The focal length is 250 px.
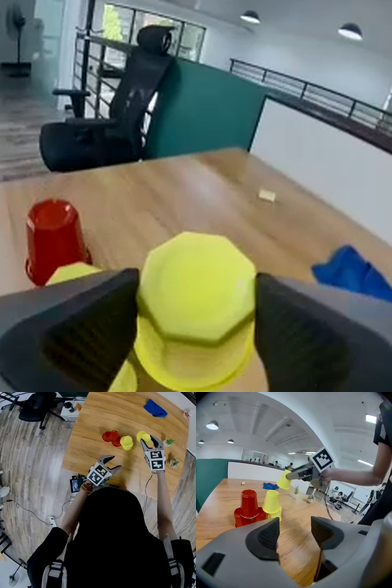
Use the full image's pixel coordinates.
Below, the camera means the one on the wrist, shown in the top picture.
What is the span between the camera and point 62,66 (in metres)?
2.477

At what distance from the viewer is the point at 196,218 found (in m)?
0.506

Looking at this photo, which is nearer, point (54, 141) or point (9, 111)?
point (54, 141)

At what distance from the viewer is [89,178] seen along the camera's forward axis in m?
0.525

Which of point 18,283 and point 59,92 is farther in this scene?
point 59,92

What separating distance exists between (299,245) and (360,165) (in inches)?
11.56

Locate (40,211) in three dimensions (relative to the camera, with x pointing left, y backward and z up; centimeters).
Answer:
(14.8, -21.5, -1.8)

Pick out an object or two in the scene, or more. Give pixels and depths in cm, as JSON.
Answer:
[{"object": "yellow cup", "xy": [195, 311], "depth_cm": 9.0}]

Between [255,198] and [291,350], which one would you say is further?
[255,198]

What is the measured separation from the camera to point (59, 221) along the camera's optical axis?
0.696 ft

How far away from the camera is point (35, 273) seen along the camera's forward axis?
0.232 meters

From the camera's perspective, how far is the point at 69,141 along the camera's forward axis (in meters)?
1.253

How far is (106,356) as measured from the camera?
0.077m

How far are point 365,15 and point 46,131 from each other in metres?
6.073

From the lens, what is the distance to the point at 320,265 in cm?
45.9

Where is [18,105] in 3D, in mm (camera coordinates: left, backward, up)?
(2266, -2593, 1083)

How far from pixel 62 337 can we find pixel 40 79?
12.982 feet

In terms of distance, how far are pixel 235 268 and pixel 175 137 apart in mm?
1177
